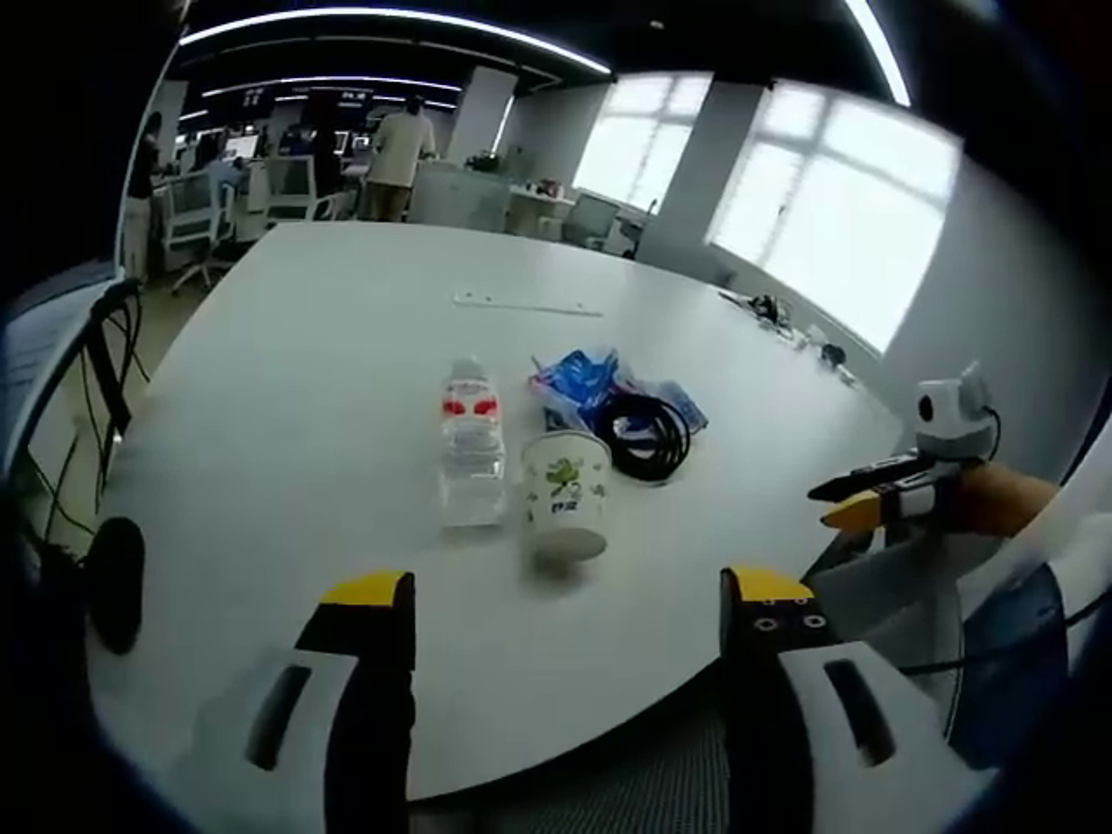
wondering how long the paper cup near x=565, y=461 is
Answer in centimeters. Leave out the unit. 9.6
What distance separates the bottle near x=473, y=461 from the paper cup near x=565, y=461? Answer in centimeters. Leave out the unit. 6.6
Tell me the width of the paper cup near x=565, y=461 in the real world. Answer in centimeters. Leave out the unit. 5.5
the depth at the bottle near x=473, y=461? Answer in centimeters. Leave out the unit. 25.6
